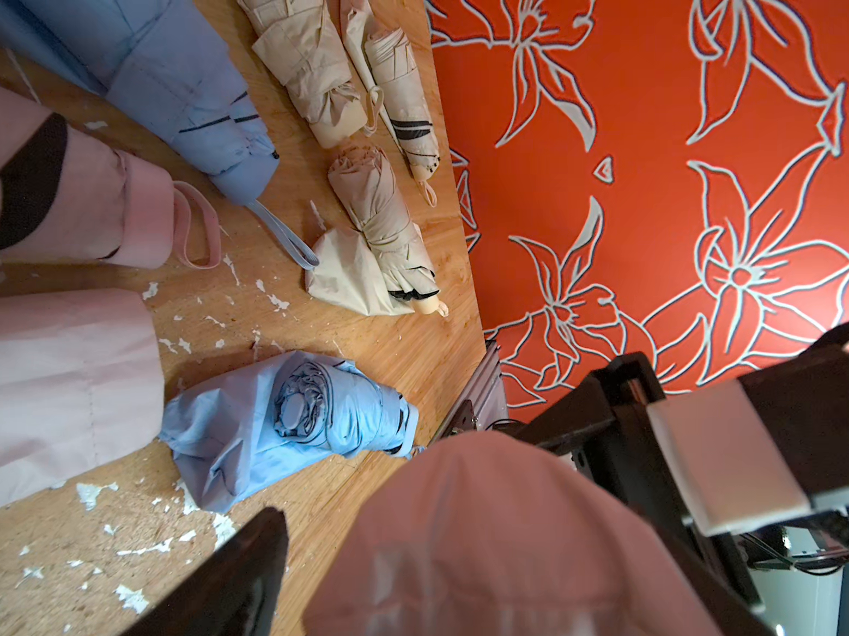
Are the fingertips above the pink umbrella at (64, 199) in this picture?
no
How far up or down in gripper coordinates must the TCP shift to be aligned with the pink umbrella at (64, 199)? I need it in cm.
6.0 centimetres up
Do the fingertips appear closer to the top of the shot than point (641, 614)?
yes
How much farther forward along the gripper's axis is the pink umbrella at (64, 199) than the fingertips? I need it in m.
about 0.096 metres
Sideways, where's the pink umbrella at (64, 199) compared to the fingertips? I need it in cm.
16.3 centimetres to the left
